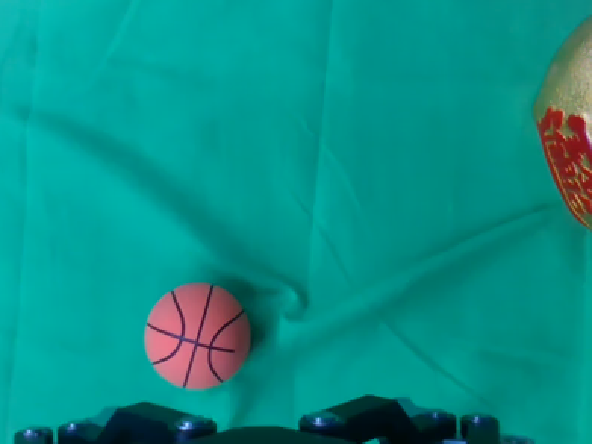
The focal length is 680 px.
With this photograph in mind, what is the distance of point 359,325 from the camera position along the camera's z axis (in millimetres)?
419

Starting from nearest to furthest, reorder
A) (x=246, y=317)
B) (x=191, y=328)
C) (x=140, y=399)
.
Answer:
1. (x=191, y=328)
2. (x=246, y=317)
3. (x=140, y=399)

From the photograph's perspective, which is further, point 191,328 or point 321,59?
point 321,59

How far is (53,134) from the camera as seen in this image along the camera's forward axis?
16.13 inches

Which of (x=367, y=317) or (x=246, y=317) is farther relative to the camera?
(x=367, y=317)

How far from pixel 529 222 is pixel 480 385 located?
0.341ft

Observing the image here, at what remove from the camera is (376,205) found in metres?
0.420

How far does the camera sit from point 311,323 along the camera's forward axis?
41.7 centimetres

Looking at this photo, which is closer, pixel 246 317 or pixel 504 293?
pixel 246 317

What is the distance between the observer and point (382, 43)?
0.420 meters

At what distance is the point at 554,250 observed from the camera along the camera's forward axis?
42.5 cm

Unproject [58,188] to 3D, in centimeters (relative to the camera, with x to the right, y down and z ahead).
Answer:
(-14.4, -2.0, 41.0)

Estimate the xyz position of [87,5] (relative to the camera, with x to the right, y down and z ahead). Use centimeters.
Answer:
(-12.7, -13.1, 41.0)

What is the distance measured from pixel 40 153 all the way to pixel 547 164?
295 mm

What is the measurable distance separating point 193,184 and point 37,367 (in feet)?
0.477

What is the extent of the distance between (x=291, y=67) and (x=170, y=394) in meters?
0.213

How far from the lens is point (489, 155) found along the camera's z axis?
16.67 inches

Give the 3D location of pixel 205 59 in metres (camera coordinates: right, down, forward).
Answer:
(-0.056, -0.099, 0.415)

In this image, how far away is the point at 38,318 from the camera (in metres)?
0.410

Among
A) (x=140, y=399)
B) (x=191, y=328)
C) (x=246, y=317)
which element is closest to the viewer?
(x=191, y=328)

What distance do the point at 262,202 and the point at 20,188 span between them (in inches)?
5.78

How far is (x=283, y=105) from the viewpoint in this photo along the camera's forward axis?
417 millimetres

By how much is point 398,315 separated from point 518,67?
0.553 feet
